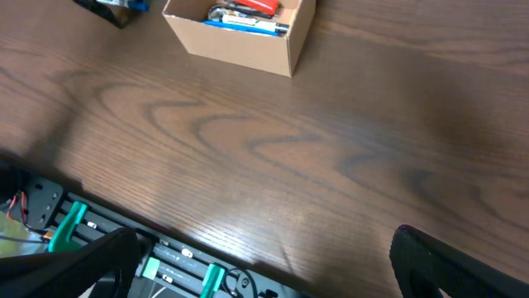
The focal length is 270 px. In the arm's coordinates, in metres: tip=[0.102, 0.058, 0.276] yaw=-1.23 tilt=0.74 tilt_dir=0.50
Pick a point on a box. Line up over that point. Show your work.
Box: at (265, 53)
Going straight down, the gripper lands at: (294, 235)
Offset right in the image ≈ -0.031 m
Offset up in the image ≈ 0.251 m
Image right, in the arm's axes = (cos(yaw), sin(yaw)) = (cos(-1.23), sin(-1.23)) = (0.334, -0.942)
Image up, in the arm's axes = (-sin(yaw), cos(yaw)) = (0.942, 0.334)
Move = offset right × image right + offset up × image up = -0.031 × (0.334, -0.942) + 0.251 × (0.942, 0.334) = (0.226, 0.113) m
Goal = tip + move = (0.102, 0.058) + (0.226, 0.113) = (0.328, 0.171) m
Length of the move = √(0.226² + 0.113²) = 0.253 m
Lined up already (within 0.02 m)? 0.253 ≥ 0.02, so no
